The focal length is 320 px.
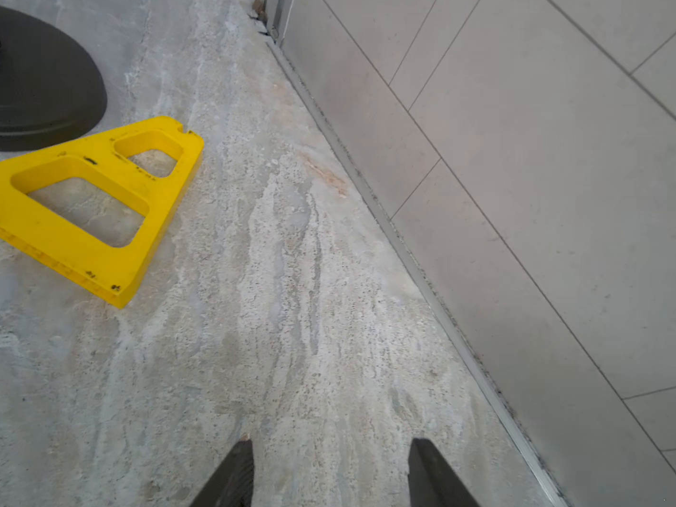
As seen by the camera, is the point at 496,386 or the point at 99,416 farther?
the point at 496,386

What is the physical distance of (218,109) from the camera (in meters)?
0.31

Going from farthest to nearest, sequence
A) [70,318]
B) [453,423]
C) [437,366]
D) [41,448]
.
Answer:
[437,366] > [453,423] > [70,318] > [41,448]

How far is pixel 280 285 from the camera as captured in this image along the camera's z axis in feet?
0.76

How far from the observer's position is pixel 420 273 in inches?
13.57

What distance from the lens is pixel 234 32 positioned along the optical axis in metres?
0.40

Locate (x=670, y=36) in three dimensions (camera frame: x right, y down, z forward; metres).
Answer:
(0.189, -0.115, 0.197)

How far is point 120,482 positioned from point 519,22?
0.36 m

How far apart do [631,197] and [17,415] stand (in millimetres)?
359

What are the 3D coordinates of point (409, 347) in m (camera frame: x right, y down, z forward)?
(0.056, 0.071, 0.251)

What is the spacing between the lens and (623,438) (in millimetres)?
243

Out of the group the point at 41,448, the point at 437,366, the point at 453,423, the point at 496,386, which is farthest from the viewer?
the point at 496,386

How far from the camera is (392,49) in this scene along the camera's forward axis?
0.34 metres

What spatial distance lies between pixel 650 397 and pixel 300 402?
0.25 metres

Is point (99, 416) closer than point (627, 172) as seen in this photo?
Yes

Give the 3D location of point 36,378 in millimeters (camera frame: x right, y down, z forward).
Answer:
(-143, 55, 145)

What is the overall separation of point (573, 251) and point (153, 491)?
30.3 cm

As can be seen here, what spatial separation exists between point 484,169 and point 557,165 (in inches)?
2.19

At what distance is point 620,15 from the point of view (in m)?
0.21

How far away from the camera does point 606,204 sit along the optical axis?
228 mm

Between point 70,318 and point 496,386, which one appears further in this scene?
point 496,386

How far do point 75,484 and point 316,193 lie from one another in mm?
242

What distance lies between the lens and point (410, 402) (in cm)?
22.3
